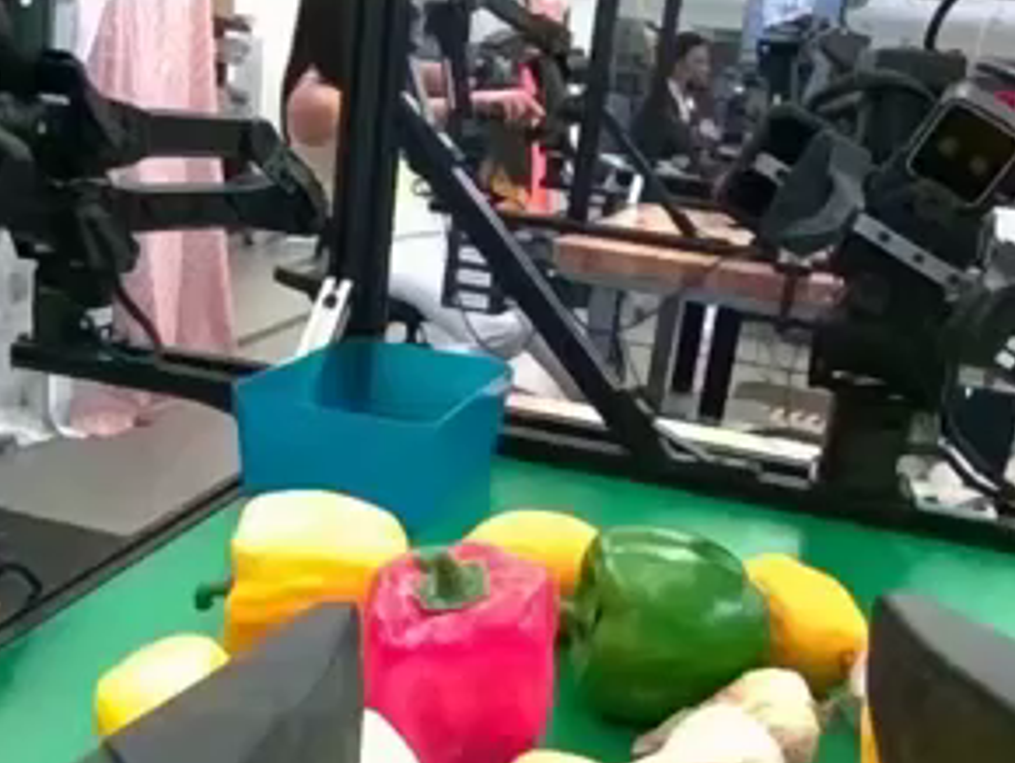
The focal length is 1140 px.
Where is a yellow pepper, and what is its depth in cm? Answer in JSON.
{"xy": [316, 537], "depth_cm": 45.2}
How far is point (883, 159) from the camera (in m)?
0.60
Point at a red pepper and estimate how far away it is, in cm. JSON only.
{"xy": [463, 603], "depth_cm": 40.7}
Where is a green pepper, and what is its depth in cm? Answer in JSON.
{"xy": [666, 614], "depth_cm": 46.1}
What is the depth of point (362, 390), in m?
0.81
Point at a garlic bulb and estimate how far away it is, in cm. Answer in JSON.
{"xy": [719, 754], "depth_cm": 40.2}
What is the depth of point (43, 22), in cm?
72.8
